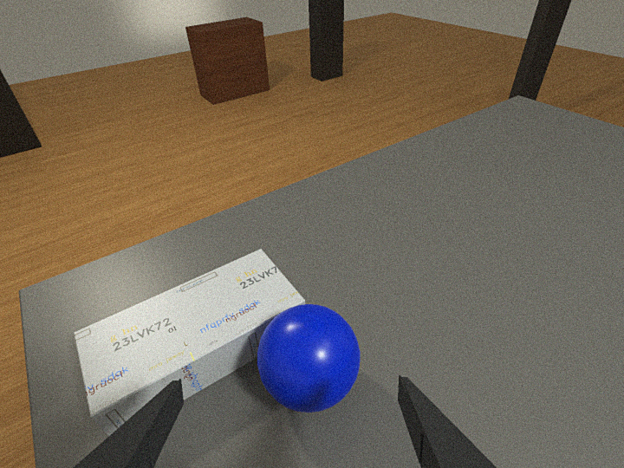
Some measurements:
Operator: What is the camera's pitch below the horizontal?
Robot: 40°.
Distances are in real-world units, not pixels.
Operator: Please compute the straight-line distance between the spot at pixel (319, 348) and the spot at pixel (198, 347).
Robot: 9.0 cm.
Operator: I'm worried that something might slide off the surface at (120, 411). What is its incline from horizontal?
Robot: 90°.
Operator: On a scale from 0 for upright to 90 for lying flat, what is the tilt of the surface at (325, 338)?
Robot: 67°.
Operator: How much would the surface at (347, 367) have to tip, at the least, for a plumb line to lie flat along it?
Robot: 25°.
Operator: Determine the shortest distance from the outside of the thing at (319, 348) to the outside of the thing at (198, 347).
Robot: 0.6 cm.
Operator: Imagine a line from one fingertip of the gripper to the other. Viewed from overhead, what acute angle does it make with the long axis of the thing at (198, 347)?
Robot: 33°.
